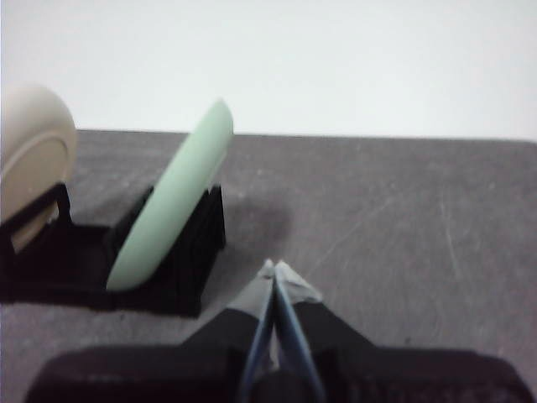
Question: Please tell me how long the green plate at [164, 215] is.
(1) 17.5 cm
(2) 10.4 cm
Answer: 1

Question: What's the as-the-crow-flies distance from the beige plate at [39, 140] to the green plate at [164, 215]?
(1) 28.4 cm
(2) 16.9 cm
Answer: 2

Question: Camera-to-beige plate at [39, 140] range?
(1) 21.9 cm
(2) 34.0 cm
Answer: 2

